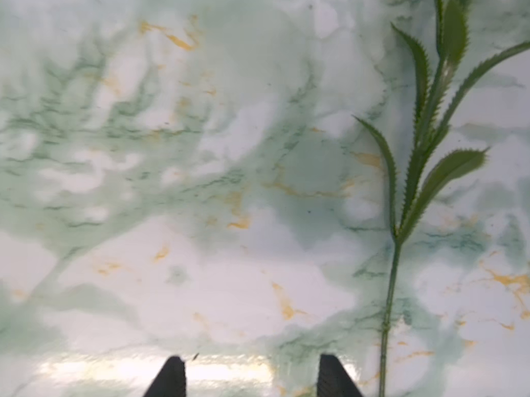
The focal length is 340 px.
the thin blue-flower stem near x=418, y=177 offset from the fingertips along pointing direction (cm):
7
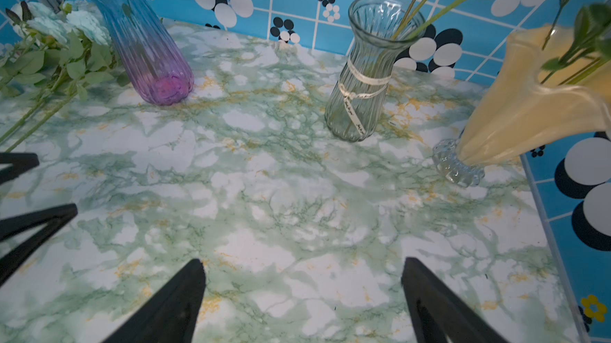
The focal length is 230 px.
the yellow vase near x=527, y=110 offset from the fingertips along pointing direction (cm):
19
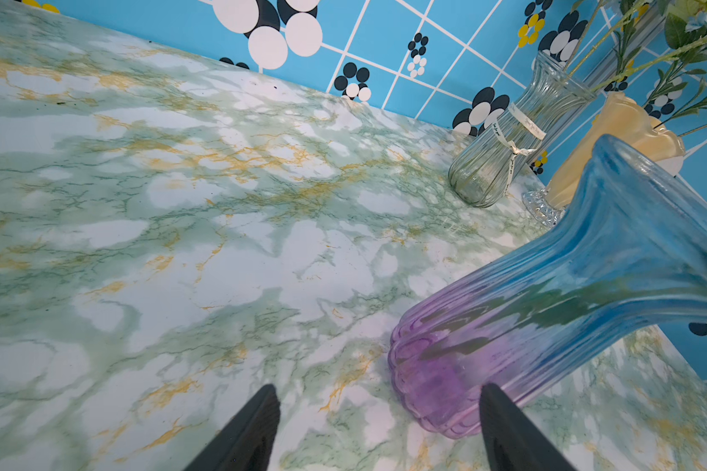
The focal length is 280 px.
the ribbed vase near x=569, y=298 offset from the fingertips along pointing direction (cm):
6
